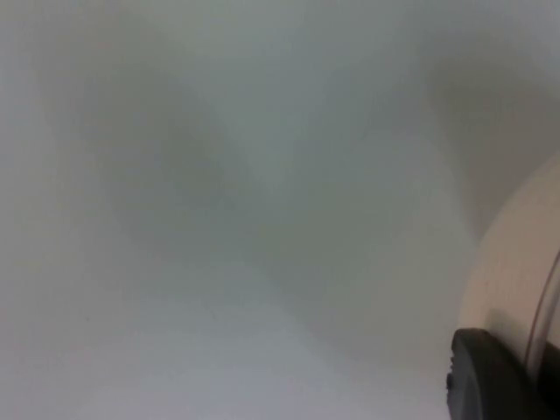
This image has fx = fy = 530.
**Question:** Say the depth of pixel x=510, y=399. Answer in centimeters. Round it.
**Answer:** approximately 9 centimeters

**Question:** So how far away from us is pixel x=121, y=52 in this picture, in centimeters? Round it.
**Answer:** approximately 23 centimeters

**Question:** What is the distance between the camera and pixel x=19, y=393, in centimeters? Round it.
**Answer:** approximately 24 centimeters

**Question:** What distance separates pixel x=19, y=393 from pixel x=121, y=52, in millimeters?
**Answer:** approximately 156 millimeters

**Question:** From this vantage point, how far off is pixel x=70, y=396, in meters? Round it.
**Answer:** approximately 0.24 meters

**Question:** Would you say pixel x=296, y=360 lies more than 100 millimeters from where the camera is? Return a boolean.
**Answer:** true

